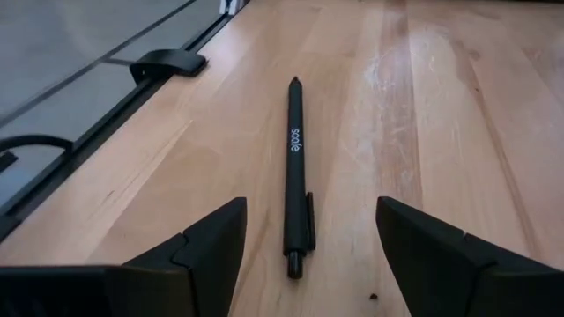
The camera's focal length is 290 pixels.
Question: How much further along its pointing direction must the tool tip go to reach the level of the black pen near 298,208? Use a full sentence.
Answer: Along the tool axis, the black pen near 298,208 sits beyond the tool tip by 1.7 centimeters.

